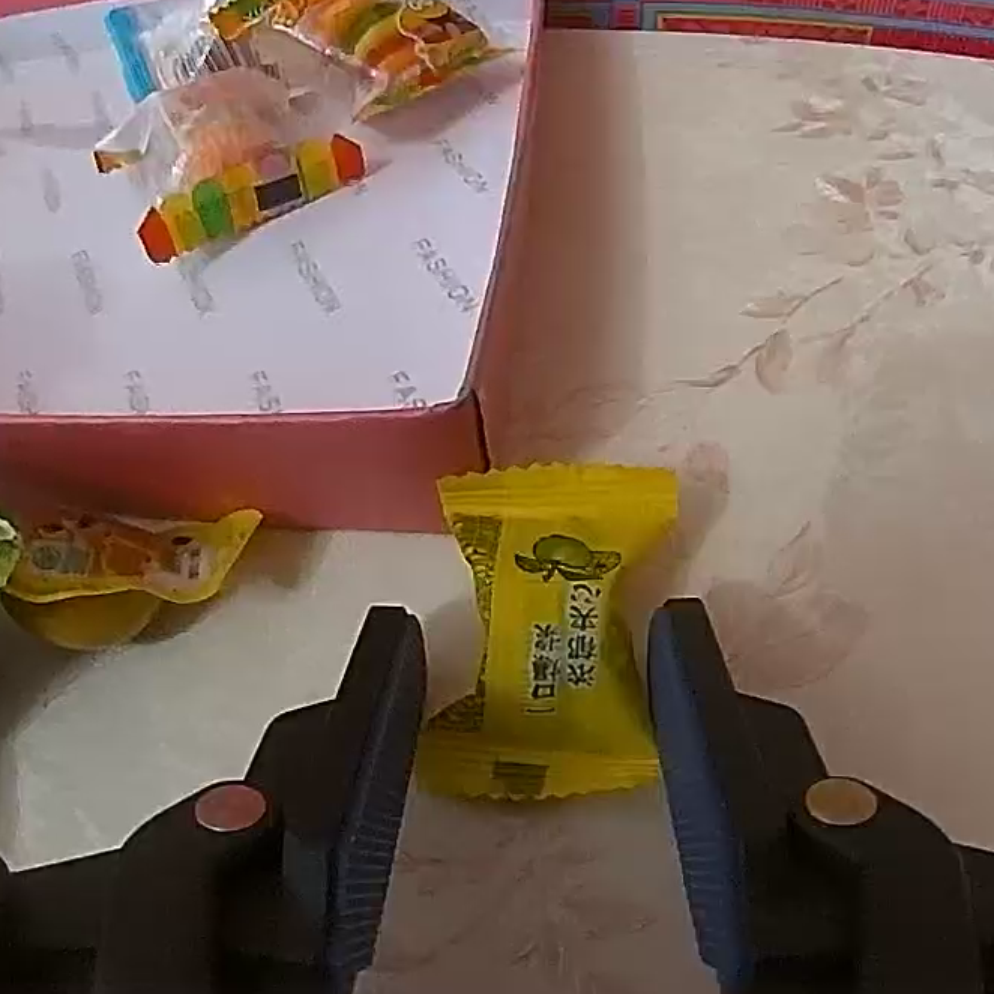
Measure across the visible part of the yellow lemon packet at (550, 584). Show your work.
Real size ~ 4.4 cm
Opposite edges: (535, 797), (559, 466)
Size in pixels = sqrt((559 - 535)**2 + (797 - 466)**2) = 332 px
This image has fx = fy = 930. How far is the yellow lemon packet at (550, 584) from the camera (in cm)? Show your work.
Distance = focal length * real size / size in pixels = 930 * 4.4 / 332 = 12.3 cm
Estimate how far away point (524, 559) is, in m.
0.117
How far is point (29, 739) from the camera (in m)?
0.119
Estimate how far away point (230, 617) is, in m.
0.133
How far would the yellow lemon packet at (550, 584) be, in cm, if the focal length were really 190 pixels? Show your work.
Distance = focal length * real size / size in pixels = 190 * 4.4 / 332 = 2.5 cm
